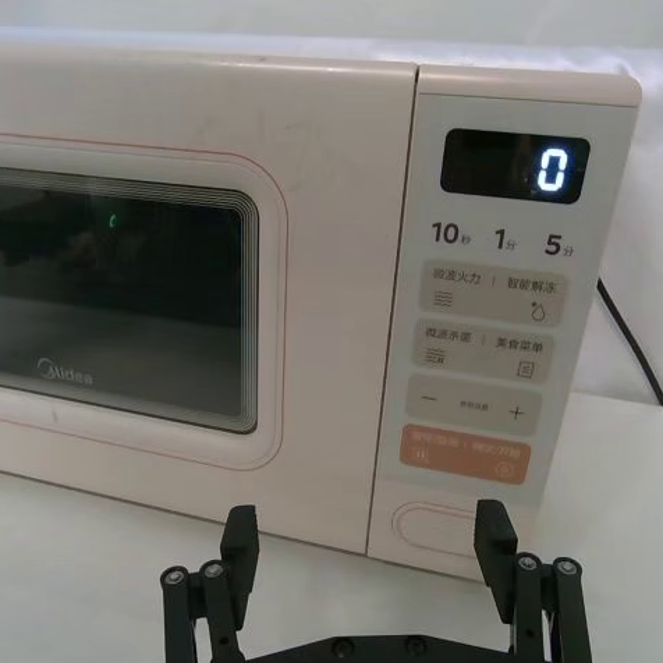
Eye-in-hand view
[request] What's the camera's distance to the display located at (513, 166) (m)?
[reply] The camera is 0.208 m from the display located at (513, 166).
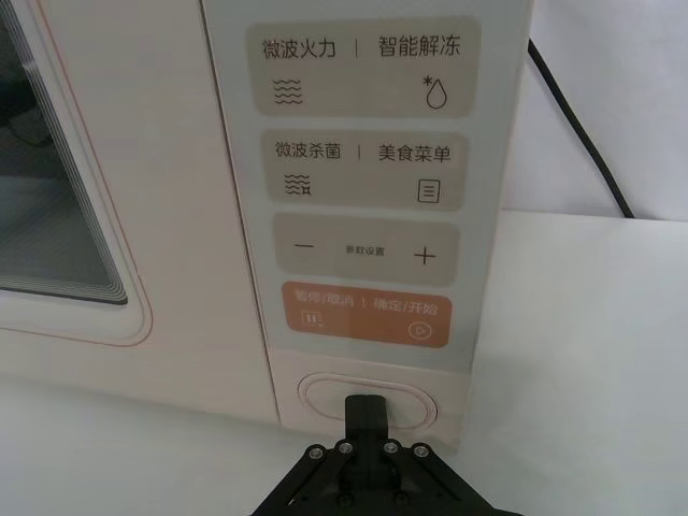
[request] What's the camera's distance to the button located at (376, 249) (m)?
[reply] The camera is 0.133 m from the button located at (376, 249).
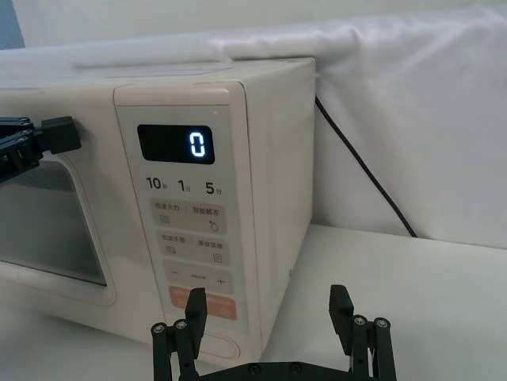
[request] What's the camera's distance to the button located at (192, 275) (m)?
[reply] The camera is 0.238 m from the button located at (192, 275).
